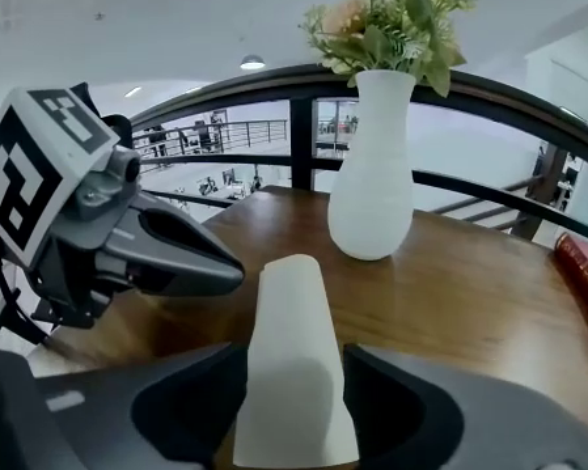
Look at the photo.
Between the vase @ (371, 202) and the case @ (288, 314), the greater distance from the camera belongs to the vase.
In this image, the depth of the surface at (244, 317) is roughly 170 mm.
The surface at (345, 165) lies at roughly 211 mm from the camera.
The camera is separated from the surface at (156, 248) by 112 mm.
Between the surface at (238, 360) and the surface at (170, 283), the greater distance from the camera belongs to the surface at (170, 283).
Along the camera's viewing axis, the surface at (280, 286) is 158 mm out.
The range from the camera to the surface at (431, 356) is 125 mm.
